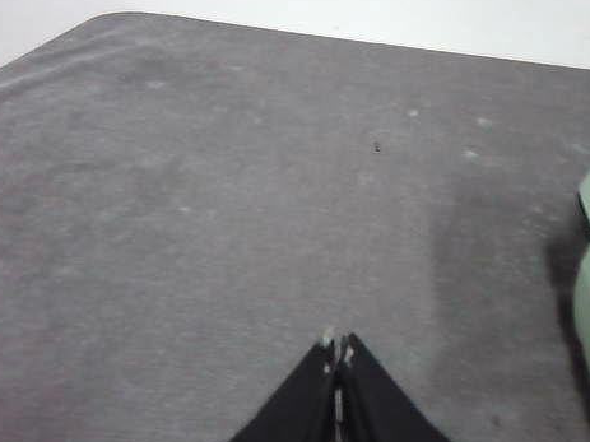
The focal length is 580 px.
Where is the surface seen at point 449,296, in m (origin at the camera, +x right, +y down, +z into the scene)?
(0.086, 0.042, 0.318)

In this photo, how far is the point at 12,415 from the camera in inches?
9.80

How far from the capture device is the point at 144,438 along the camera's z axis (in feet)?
0.792

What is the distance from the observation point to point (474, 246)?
35.8 cm

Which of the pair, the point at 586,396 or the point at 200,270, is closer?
the point at 586,396

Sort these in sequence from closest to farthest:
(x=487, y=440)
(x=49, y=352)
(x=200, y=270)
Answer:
1. (x=487, y=440)
2. (x=49, y=352)
3. (x=200, y=270)

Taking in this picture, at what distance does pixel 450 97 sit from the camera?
1.834 ft

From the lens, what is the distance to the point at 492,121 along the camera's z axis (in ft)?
1.696

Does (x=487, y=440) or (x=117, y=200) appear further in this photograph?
(x=117, y=200)

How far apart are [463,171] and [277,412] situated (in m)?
0.379

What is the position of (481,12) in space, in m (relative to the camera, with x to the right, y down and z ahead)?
(0.212, -0.239, 0.648)

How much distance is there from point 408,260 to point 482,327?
0.063 metres

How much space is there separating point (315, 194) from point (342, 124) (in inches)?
4.75

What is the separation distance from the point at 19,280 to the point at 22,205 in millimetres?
74

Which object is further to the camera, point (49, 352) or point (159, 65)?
point (159, 65)

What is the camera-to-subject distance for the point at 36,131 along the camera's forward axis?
456 millimetres

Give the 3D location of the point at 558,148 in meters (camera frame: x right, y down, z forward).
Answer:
(0.224, -0.062, 0.478)

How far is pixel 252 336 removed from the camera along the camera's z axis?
289 millimetres

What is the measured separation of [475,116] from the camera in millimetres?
526

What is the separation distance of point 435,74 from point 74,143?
37.0 centimetres

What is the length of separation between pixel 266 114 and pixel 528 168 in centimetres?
22.2

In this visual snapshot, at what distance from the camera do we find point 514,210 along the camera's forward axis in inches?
15.49

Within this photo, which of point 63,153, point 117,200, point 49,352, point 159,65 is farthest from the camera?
point 159,65
